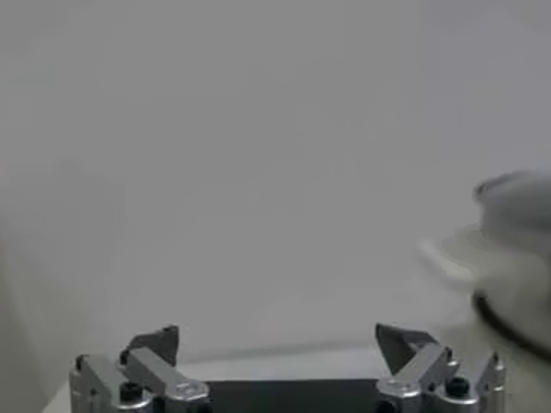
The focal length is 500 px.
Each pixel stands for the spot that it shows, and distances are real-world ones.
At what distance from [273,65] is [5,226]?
0.382m

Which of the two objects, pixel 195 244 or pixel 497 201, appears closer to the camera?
pixel 497 201

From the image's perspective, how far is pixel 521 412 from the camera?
10.13 inches

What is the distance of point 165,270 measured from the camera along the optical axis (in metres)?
0.608

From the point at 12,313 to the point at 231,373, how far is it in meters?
0.289

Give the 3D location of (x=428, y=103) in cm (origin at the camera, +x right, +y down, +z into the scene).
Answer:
(18.0, -12.0, 59.6)

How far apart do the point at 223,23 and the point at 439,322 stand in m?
0.449

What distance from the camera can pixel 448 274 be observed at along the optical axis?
9.93 inches

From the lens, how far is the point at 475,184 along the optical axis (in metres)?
0.608

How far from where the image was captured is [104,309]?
2.002 feet

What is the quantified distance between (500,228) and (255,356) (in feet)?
1.353

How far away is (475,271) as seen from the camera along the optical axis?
247 mm

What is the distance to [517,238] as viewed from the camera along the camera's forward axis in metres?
0.257

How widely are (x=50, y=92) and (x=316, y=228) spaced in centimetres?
35.9

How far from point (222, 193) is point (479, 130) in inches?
12.42

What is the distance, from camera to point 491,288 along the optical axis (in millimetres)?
246

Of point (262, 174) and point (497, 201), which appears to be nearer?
point (497, 201)

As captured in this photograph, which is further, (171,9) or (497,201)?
(171,9)

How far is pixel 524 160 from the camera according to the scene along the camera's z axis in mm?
604

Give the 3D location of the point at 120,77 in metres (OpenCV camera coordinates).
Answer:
(-0.184, -0.153, 0.579)

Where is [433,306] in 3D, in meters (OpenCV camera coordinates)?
(0.197, 0.125, 0.625)
